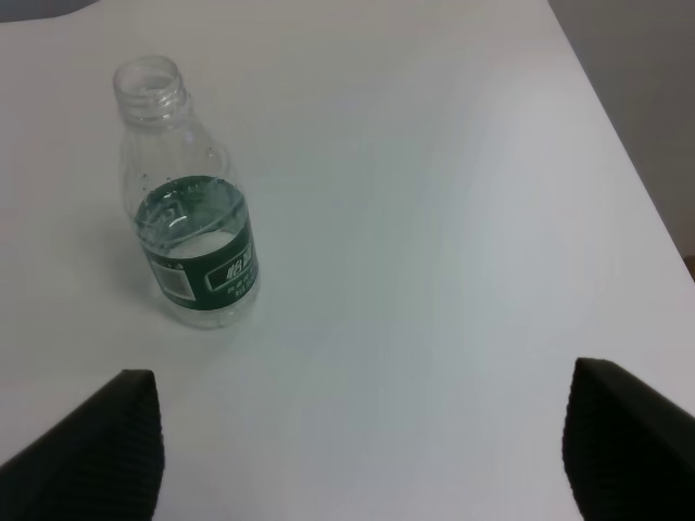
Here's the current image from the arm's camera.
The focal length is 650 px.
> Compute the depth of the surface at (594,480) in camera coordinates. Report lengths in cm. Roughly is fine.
11 centimetres
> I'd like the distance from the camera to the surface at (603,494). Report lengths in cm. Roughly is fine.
11 centimetres
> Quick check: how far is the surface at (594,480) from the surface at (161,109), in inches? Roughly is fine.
9 inches
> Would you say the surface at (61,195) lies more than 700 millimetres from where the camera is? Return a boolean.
false
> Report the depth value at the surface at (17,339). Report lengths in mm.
388 millimetres
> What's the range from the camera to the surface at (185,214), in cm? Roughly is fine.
32 centimetres
